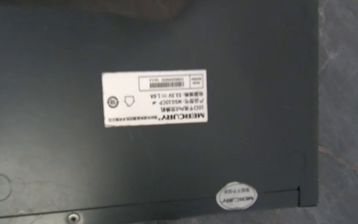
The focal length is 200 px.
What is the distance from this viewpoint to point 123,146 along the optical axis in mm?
86

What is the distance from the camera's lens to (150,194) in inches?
3.48

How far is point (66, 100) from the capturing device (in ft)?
0.270

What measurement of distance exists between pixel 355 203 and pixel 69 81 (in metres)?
0.181

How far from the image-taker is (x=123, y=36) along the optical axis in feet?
0.288

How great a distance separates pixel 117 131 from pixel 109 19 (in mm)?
45

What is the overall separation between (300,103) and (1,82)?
0.133 meters

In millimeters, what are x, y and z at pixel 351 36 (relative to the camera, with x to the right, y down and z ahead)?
(104, -42, 142)

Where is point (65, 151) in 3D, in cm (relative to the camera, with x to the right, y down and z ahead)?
(-4.9, 1.6, 8.1)

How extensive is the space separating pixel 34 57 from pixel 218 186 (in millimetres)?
96

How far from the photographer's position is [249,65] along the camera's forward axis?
10.0 centimetres

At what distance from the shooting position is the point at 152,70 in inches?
3.54

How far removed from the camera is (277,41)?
0.104 metres

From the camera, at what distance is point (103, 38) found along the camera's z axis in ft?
0.282

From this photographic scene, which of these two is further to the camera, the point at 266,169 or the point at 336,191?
the point at 336,191

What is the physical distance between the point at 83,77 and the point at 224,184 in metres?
0.077

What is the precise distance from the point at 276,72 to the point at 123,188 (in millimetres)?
86

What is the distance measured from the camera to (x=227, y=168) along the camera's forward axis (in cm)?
9.6

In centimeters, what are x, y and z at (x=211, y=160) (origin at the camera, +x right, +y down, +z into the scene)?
(1.4, 2.1, 9.5)

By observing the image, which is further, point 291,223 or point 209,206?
point 291,223
